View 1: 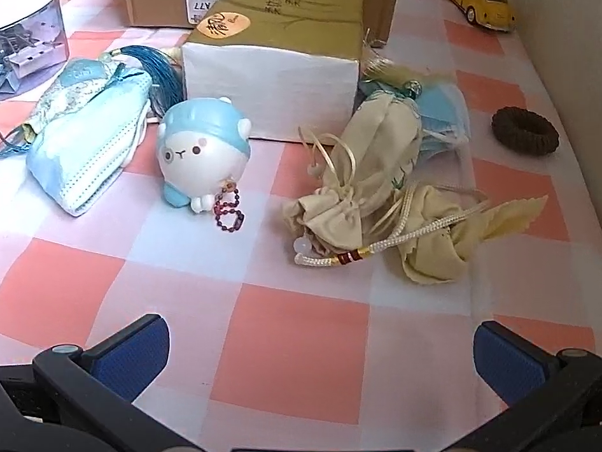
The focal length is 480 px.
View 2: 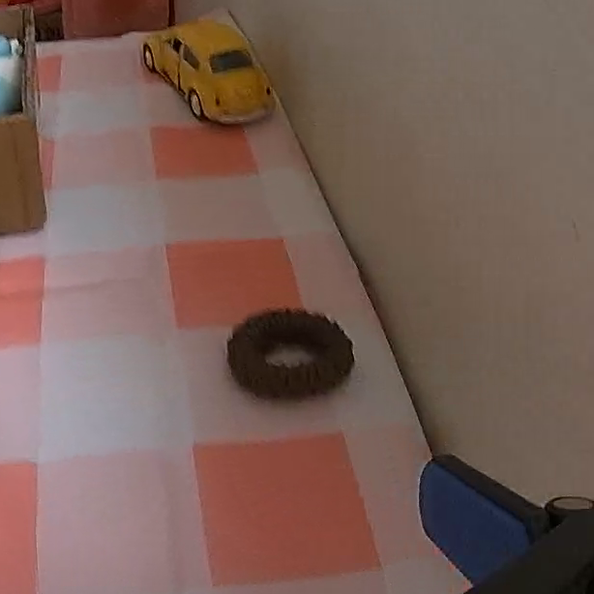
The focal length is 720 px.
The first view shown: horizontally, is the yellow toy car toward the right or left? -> right
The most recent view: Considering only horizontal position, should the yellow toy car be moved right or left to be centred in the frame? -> right
